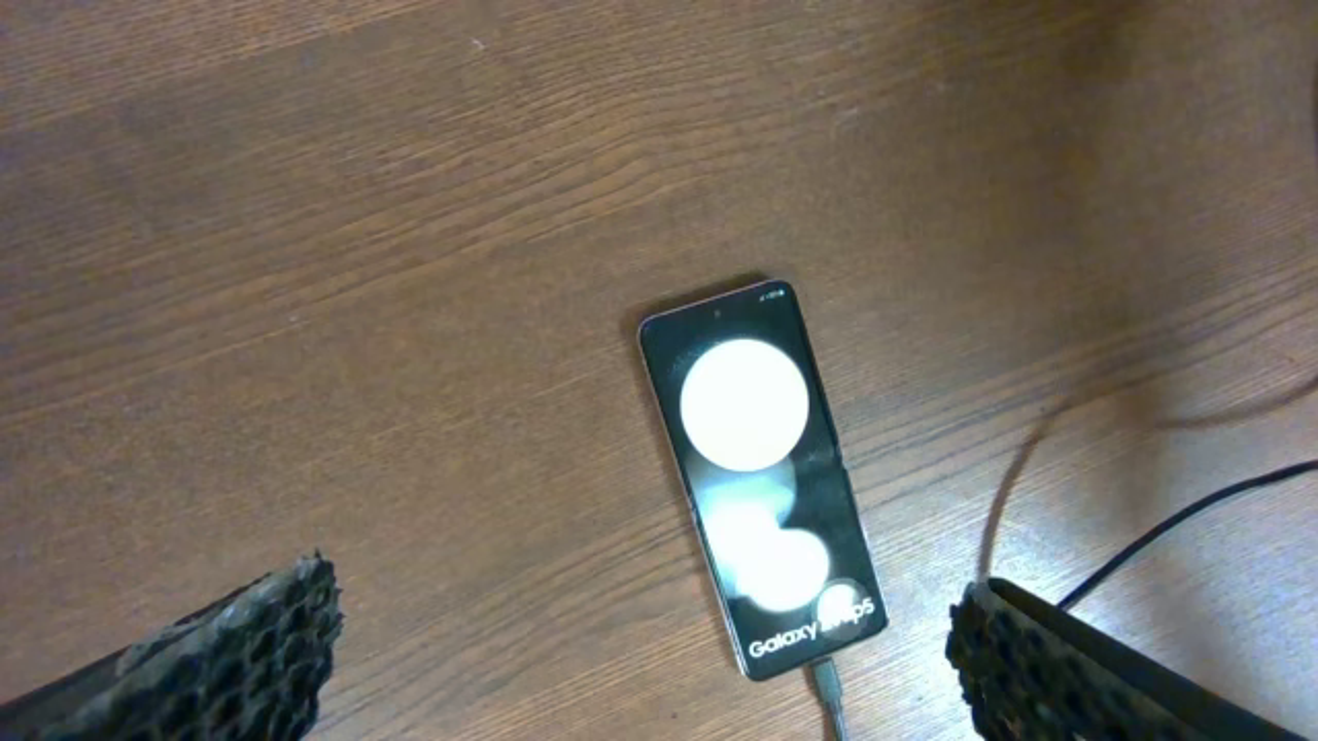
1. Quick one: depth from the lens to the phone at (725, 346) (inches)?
11.2 in.
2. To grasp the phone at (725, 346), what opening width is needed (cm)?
7.1 cm.
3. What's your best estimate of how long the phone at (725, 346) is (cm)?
16.4 cm.
